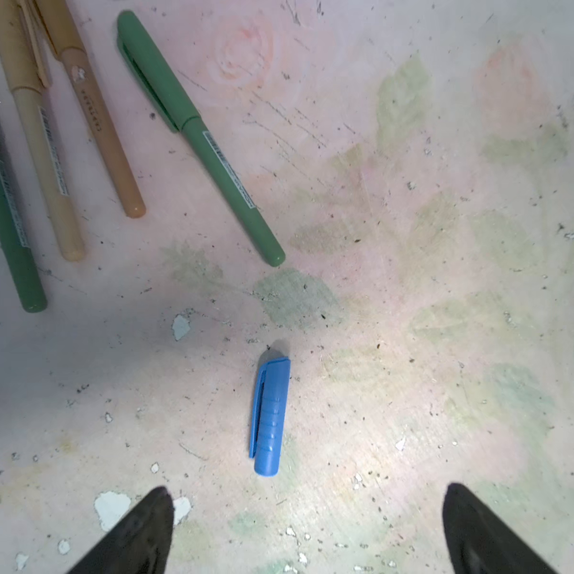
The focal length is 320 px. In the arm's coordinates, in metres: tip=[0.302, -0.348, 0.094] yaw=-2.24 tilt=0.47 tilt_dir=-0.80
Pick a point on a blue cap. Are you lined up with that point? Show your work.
Blue cap: at (270, 414)
Spot straight below the gripper: (291, 411)
Error right in the image ~ -0.011 m
Error up in the image ~ 0.001 m
Image right, in the arm's axes = (cos(yaw), sin(yaw)) = (cos(-2.24), sin(-2.24)) = (-0.620, -0.784)
Image up, in the arm's axes = (-sin(yaw), cos(yaw)) = (0.784, -0.620)
Move = error right * image right + error up * image up = -0.011 * (-0.620, -0.784) + 0.001 * (0.784, -0.620) = (0.008, 0.008) m
New position = tip + move = (0.302, -0.348) + (0.008, 0.008) = (0.310, -0.340) m
Distance to move = sqrt(0.008**2 + 0.008**2) = 0.011 m
Lined up (within 0.02 m)? 0.011 < 0.02, so yes
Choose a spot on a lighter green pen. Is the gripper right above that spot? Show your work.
Lighter green pen: at (201, 137)
Spot straight below the gripper: (291, 411)
Error right in the image ~ -0.048 m
Error up in the image ~ 0.136 m
Image right, in the arm's axes = (cos(yaw), sin(yaw)) = (cos(-2.24), sin(-2.24)) = (-0.620, -0.784)
Image up, in the arm's axes = (-sin(yaw), cos(yaw)) = (0.784, -0.620)
Move = error right * image right + error up * image up = -0.048 * (-0.620, -0.784) + 0.136 * (0.784, -0.620) = (0.136, -0.047) m
New position = tip + move = (0.302, -0.348) + (0.136, -0.047) = (0.438, -0.395) m
Distance to move = sqrt(0.136**2 + (-0.047)**2) = 0.144 m
Lined up (within 0.02 m)? 0.144 >= 0.02, so no
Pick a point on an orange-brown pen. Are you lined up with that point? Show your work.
Orange-brown pen: at (97, 114)
Spot straight below the gripper: (291, 411)
Error right in the image ~ -0.098 m
Error up in the image ~ 0.145 m
Image right, in the arm's axes = (cos(yaw), sin(yaw)) = (cos(-2.24), sin(-2.24)) = (-0.620, -0.784)
Image up, in the arm's axes = (-sin(yaw), cos(yaw)) = (0.784, -0.620)
Move = error right * image right + error up * image up = -0.098 * (-0.620, -0.784) + 0.145 * (0.784, -0.620) = (0.174, -0.013) m
New position = tip + move = (0.302, -0.348) + (0.174, -0.013) = (0.476, -0.361) m
Distance to move = sqrt(0.174**2 + (-0.013)**2) = 0.174 m
Lined up (within 0.02 m)? 0.174 >= 0.02, so no
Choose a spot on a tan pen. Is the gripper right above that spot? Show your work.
Tan pen: at (42, 128)
Spot straight below the gripper: (291, 411)
Error right in the image ~ -0.126 m
Error up in the image ~ 0.139 m
Image right, in the arm's axes = (cos(yaw), sin(yaw)) = (cos(-2.24), sin(-2.24)) = (-0.620, -0.784)
Image up, in the arm's axes = (-sin(yaw), cos(yaw)) = (0.784, -0.620)
Move = error right * image right + error up * image up = -0.126 * (-0.620, -0.784) + 0.139 * (0.784, -0.620) = (0.187, 0.013) m
New position = tip + move = (0.302, -0.348) + (0.187, 0.013) = (0.489, -0.335) m
Distance to move = sqrt(0.187**2 + 0.013**2) = 0.187 m
Lined up (within 0.02 m)? 0.187 >= 0.02, so no
